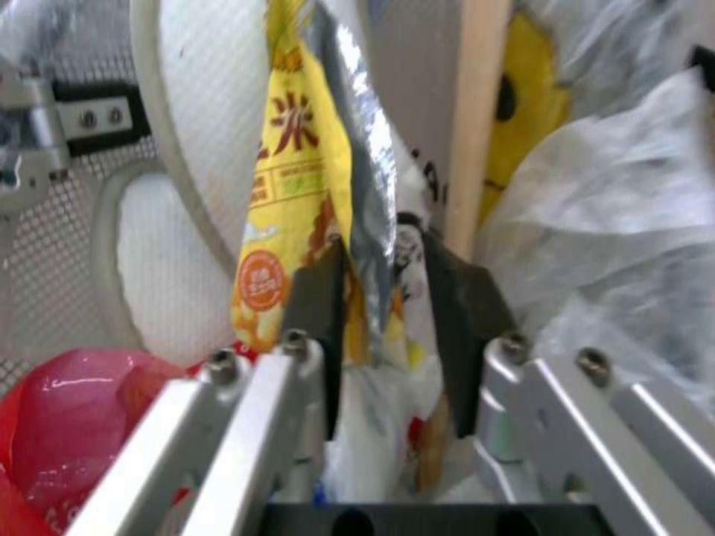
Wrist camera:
[INFO] lens-to-pixel (366, 198) distance (millimetres): 117
[INFO] pixel (379, 243) z distance from camera (millimetres): 117
[INFO] measured depth of pixel (365, 129) (millimetres): 114
[INFO] 3D dist pixel (379, 243) to pixel (366, 198) (millimetres): 12
